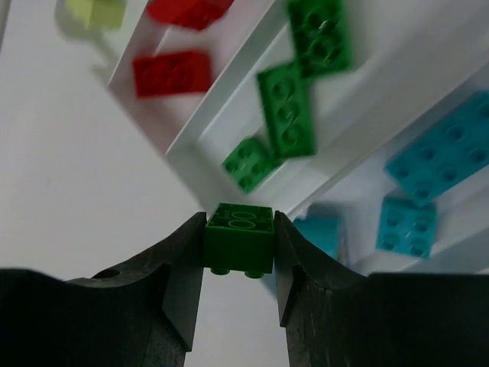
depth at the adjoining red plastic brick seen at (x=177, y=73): 228 mm
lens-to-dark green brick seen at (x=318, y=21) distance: 173 mm
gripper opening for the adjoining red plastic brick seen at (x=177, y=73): 30 mm
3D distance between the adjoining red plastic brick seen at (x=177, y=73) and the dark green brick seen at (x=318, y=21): 111 mm
